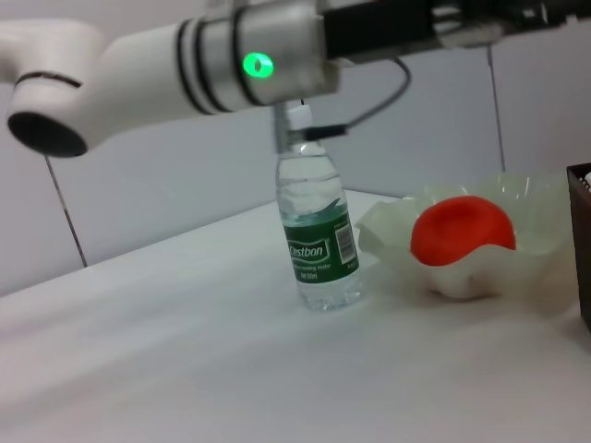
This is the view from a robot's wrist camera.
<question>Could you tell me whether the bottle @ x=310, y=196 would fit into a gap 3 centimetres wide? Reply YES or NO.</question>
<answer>NO.</answer>
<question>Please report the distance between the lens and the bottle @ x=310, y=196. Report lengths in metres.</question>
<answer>About 0.470 metres.</answer>
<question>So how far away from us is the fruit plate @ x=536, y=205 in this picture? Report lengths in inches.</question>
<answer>About 21.6 inches.</answer>
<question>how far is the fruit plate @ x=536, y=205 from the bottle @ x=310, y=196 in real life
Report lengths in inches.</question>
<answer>About 9.2 inches.</answer>
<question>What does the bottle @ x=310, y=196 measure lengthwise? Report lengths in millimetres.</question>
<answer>About 148 millimetres.</answer>
